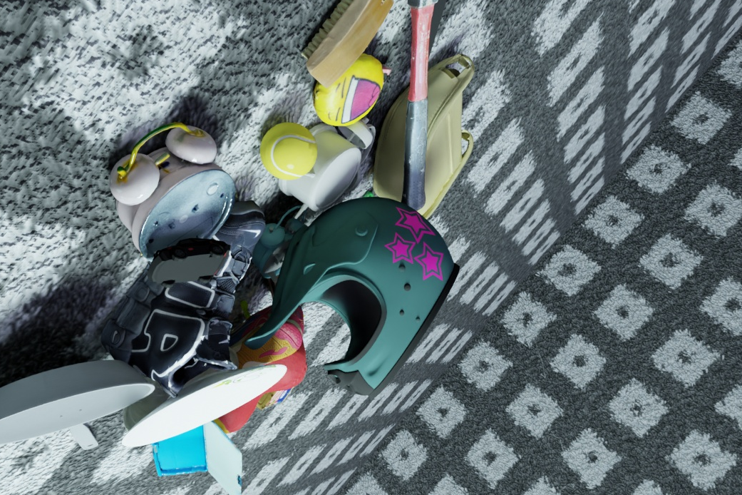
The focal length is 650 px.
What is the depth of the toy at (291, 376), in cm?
110.4
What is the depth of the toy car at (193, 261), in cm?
65.6
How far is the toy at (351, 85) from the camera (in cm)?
76.7
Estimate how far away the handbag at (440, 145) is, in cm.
98.5
